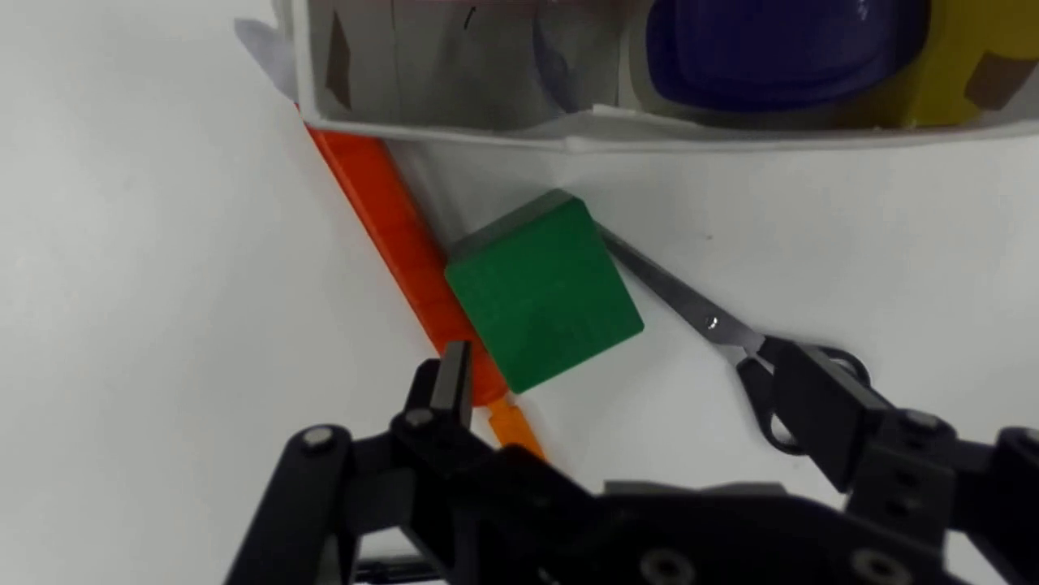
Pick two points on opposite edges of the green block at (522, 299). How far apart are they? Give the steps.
Physical span ≈ 4.9 cm
Endpoints: (474, 325), (608, 255)
Span in pixels = √((608 - 474)² + (325 - 255)²) = 151 px
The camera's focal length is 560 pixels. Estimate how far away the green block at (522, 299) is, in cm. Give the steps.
Distance from the camera = focal length · physical span / span in pixels = 560 · 4.9 / 151 = 18.2 cm
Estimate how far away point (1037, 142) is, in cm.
22.1
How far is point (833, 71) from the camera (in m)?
0.16
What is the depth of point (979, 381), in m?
0.24
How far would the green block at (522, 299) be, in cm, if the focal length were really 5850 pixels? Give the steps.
Distance from the camera = focal length · physical span / span in pixels = 5850 · 4.9 / 151 = 189.8 cm
